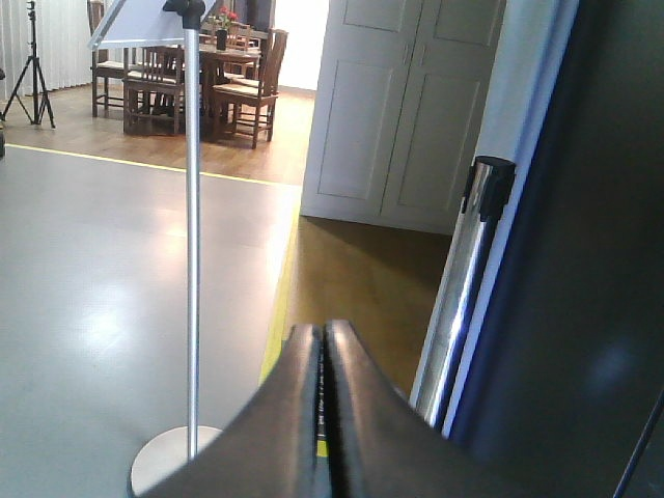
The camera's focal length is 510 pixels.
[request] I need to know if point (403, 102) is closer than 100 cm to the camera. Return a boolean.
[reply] False
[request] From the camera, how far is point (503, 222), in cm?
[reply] Approximately 102.8 cm
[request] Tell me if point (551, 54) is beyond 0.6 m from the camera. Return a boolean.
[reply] True
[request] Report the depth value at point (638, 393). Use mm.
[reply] Approximately 693 mm
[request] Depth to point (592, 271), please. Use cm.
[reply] Approximately 82.1 cm
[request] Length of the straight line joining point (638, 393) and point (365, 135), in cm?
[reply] Approximately 228.5 cm
